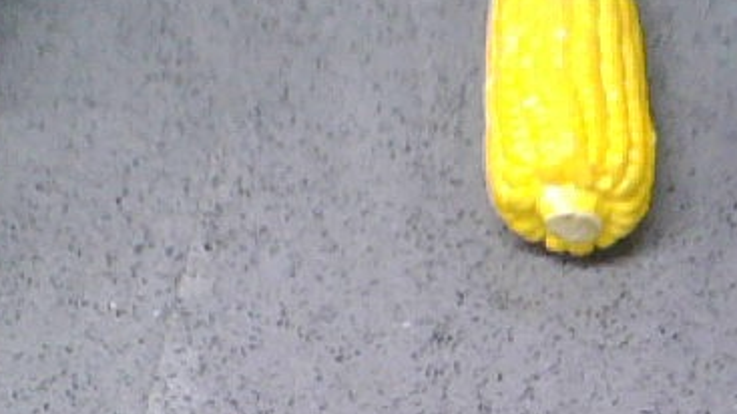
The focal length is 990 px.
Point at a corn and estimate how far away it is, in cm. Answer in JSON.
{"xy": [567, 89], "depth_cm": 28.8}
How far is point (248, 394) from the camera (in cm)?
29.0
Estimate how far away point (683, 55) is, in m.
0.36
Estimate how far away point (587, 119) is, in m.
0.28
